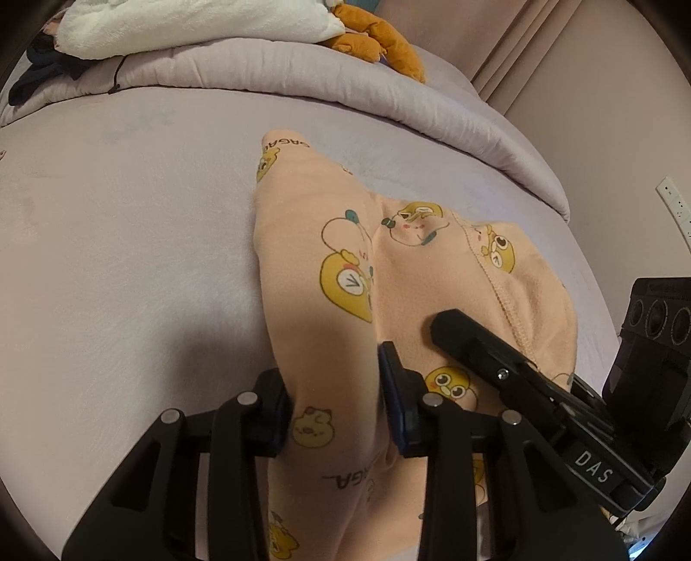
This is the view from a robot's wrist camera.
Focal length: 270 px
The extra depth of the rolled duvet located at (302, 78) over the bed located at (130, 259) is 12.9 cm.
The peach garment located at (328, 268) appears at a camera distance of 10.4 cm.
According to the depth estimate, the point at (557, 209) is 51.1 cm from the camera.
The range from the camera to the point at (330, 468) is 7.2 cm.
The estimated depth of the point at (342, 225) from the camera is 12.0 cm.
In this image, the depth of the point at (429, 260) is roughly 15.3 cm.
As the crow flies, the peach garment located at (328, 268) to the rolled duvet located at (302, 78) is 28.0 cm.
